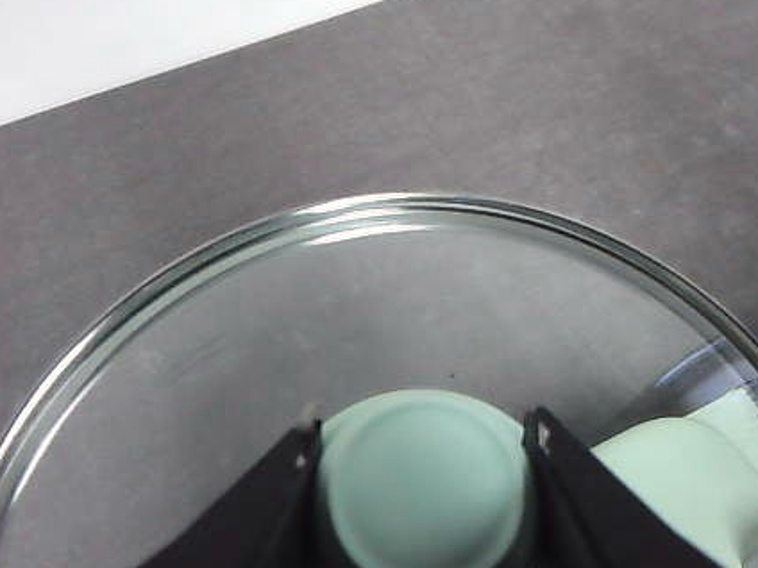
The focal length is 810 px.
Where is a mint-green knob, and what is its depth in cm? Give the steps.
Location: (424, 511)
Opposite edges: (317, 510), (533, 510)
Size in the image = 533 - 317 = 216 px
Real size ≈ 2.7 cm
Depth = focal length × real size / size in the image = 810 × 2.7 / 216 = 10.1 cm
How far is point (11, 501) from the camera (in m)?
0.142
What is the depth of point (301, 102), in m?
0.538
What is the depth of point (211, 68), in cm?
55.7
